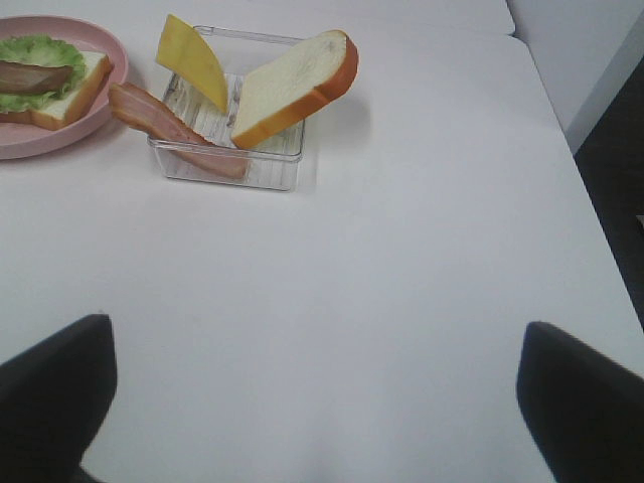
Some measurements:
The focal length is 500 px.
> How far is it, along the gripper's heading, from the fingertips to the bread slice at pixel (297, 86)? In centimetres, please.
About 36.0 centimetres, forward only.
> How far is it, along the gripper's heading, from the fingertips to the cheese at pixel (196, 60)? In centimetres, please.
About 42.7 centimetres, forward only.
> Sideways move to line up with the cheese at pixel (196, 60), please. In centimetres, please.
My estimate is 11.5 centimetres to the left.
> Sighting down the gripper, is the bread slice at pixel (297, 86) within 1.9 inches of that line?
Yes.
